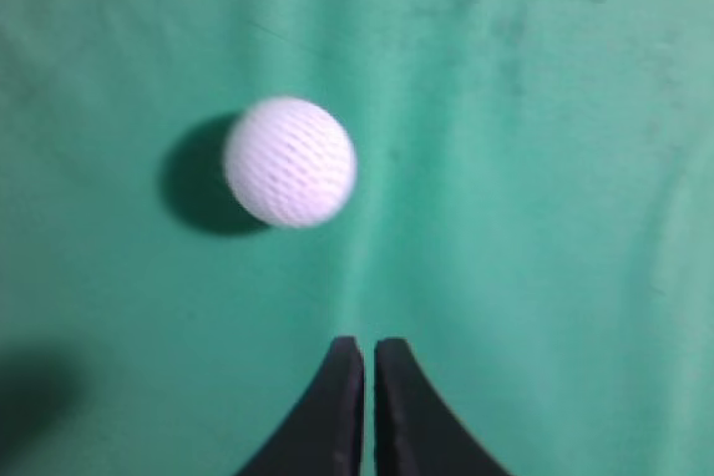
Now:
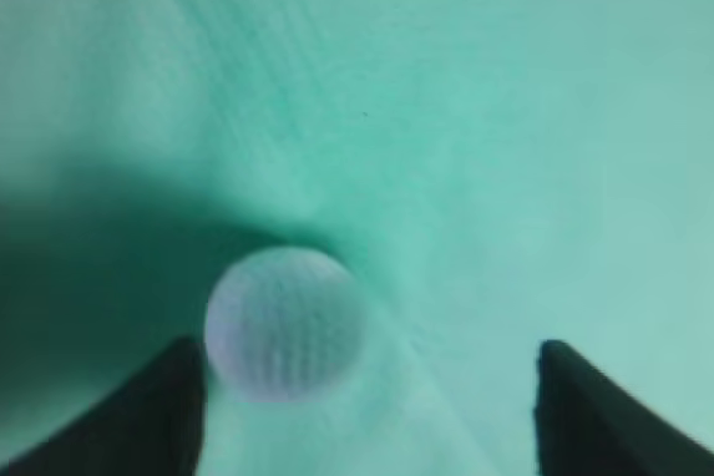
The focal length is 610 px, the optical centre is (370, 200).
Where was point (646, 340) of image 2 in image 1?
out of view
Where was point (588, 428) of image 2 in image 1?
on the gripper
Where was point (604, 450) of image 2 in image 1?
on the gripper
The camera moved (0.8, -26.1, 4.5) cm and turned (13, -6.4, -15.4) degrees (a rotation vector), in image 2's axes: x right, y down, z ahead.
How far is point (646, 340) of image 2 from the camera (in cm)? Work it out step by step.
Same point in image 1: out of view, so can't triangulate
Estimated depth ~ 19.7 cm
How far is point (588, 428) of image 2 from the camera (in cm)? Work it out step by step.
Same point in image 1: it moves with the camera, so can't triangulate
Estimated depth ~ 8.8 cm
